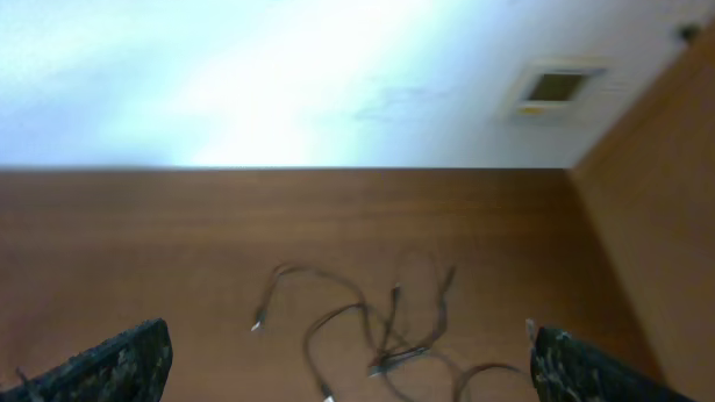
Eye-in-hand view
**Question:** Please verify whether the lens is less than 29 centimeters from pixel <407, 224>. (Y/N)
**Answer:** N

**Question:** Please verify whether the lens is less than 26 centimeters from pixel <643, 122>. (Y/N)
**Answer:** N

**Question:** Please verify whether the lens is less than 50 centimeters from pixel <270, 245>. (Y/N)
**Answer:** N

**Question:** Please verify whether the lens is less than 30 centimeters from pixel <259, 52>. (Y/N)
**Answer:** N

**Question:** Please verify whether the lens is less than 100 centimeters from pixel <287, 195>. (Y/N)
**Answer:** Y

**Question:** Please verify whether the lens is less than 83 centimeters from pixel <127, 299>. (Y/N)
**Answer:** Y

